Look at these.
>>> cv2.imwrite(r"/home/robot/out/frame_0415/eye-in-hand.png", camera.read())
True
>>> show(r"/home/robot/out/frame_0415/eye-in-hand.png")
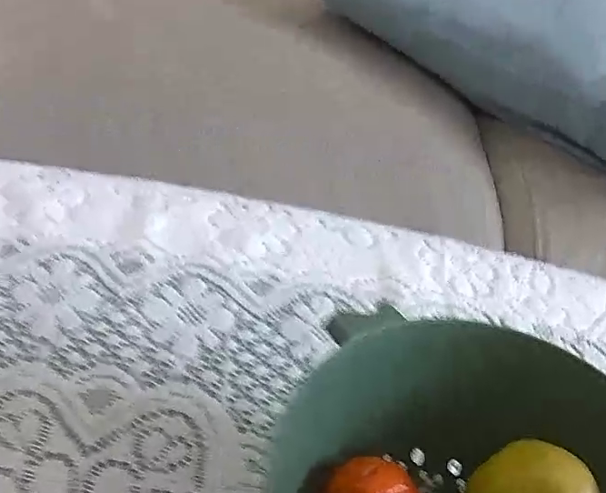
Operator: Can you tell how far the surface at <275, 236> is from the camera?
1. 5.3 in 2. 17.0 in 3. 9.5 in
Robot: 2
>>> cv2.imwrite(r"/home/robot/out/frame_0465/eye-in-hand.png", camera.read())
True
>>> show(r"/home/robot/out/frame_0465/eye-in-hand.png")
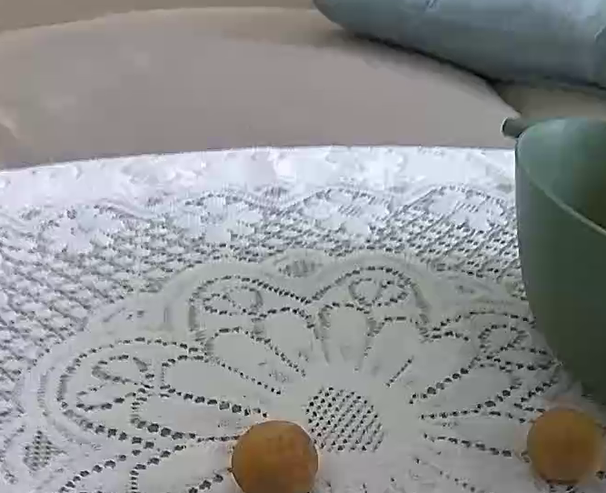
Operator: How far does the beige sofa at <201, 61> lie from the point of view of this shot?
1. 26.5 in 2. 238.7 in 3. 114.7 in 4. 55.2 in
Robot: 1
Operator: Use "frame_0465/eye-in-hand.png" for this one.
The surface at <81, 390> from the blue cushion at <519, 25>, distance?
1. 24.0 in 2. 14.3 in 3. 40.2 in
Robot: 1
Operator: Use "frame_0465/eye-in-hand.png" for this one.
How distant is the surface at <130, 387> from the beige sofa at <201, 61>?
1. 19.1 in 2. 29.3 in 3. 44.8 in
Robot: 1
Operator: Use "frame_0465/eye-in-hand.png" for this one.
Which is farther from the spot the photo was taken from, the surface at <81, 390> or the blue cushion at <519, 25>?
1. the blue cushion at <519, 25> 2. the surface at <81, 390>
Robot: 1
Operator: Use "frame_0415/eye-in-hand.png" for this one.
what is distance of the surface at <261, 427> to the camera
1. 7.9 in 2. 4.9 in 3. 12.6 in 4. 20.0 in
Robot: 3
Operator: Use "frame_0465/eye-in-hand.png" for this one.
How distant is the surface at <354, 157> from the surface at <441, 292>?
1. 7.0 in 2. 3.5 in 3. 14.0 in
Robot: 1
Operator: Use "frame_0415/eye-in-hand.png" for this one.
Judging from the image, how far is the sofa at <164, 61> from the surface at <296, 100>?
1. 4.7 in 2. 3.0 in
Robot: 1
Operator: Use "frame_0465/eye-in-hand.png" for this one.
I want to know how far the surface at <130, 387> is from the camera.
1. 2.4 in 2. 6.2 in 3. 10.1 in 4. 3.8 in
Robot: 3
